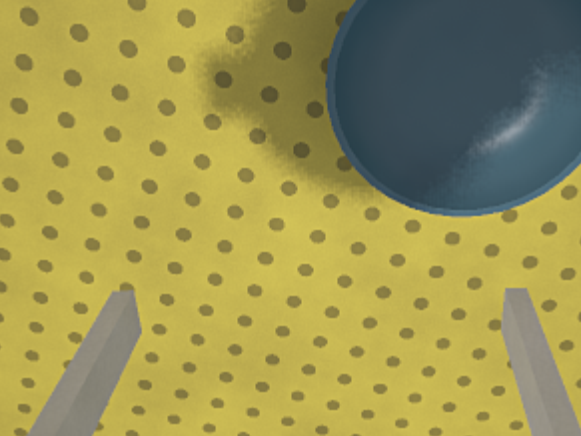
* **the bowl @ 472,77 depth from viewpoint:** 0.233 m
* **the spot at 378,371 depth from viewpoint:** 0.314 m
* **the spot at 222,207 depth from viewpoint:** 0.277 m
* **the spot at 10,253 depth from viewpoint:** 0.300 m
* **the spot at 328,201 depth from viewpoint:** 0.270 m
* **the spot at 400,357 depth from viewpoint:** 0.308 m
